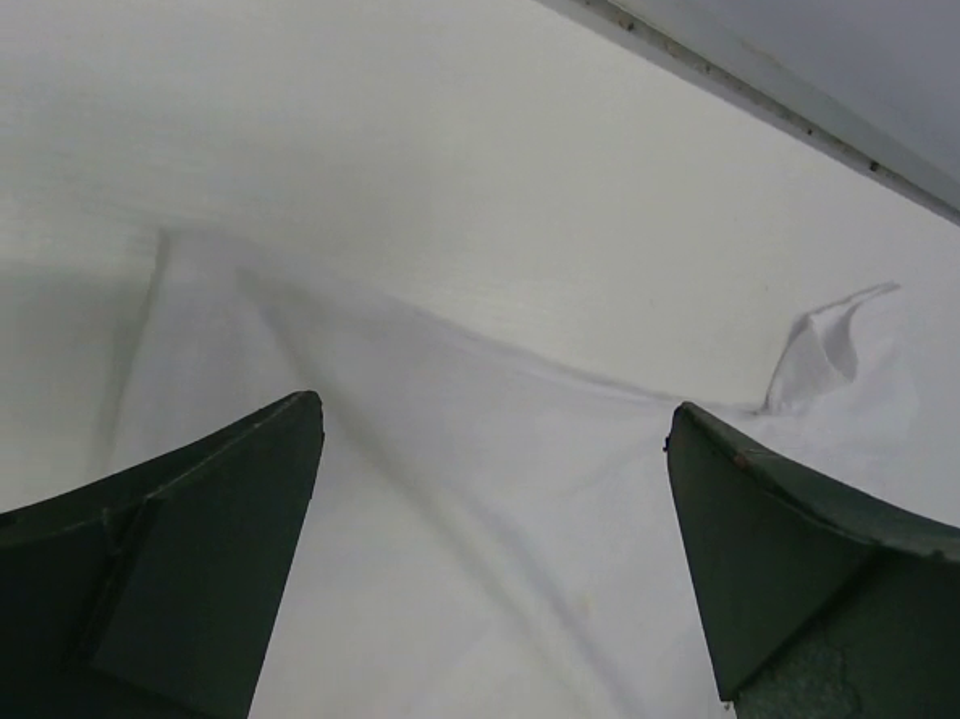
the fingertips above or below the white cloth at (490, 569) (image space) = above
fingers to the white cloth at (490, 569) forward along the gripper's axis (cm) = 2.1
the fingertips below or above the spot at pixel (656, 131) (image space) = below
